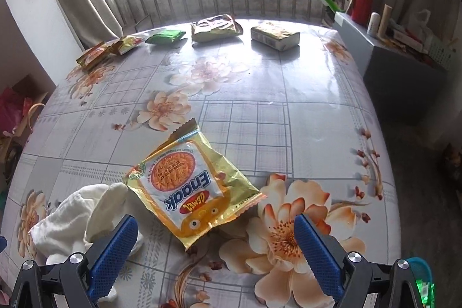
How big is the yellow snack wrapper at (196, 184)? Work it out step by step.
Actual size ≈ 7.6 cm
Edges: (159, 219), (225, 158)
Apparent size = sqrt((225 - 159)^2 + (219 - 158)^2) = 90 px
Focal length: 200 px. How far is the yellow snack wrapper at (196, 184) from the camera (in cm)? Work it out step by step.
Distance from the camera = focal length * actual size / apparent size = 200 * 7.6 / 90 = 16.9 cm
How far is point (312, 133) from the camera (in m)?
0.18
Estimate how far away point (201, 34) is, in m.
0.30
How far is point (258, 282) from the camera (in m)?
0.13
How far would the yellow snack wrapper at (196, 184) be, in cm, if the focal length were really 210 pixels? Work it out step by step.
Distance from the camera = focal length * actual size / apparent size = 210 * 7.6 / 90 = 17.7 cm
